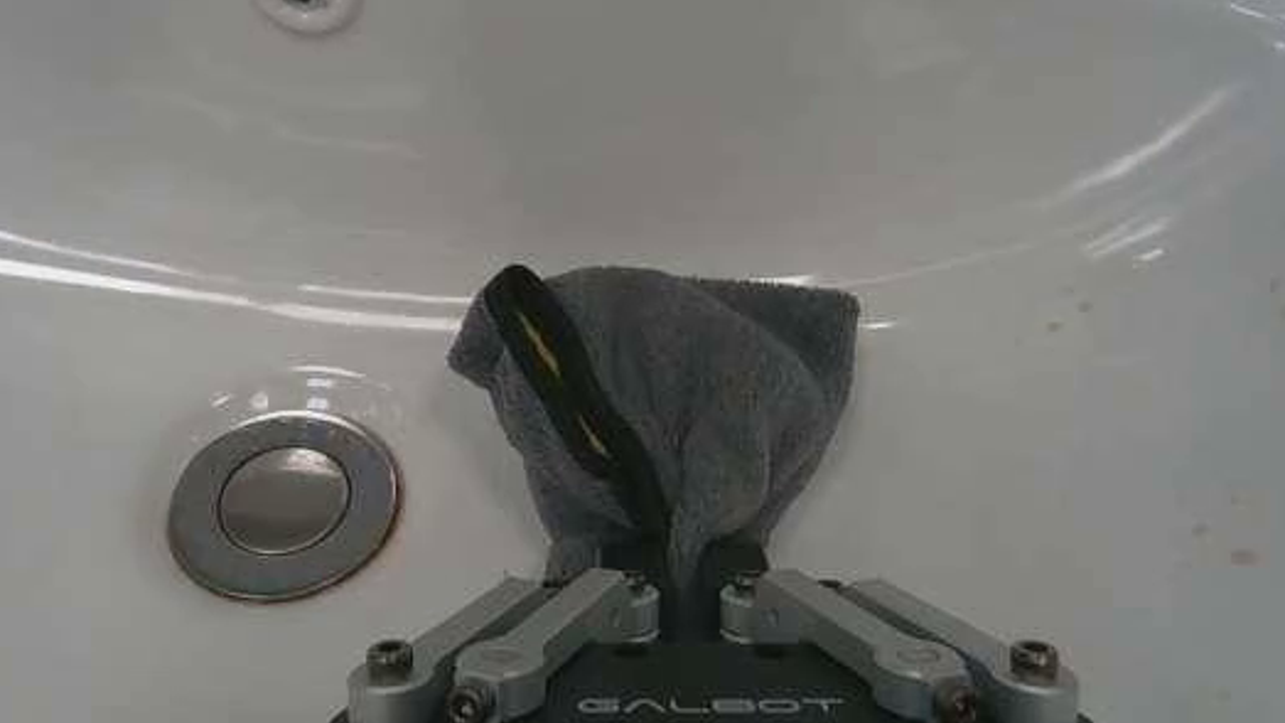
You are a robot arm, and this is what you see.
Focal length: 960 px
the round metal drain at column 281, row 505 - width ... 6 centimetres.
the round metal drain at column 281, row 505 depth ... 26 centimetres.
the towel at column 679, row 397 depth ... 20 centimetres.
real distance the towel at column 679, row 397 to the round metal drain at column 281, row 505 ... 13 centimetres.
